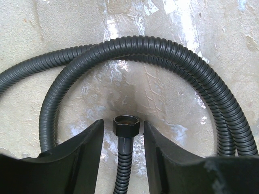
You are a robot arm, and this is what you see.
- the hex nut @ (x=127, y=126) breadth: 0.023 m
- estimated depth of the hex nut @ (x=127, y=126): 0.130 m
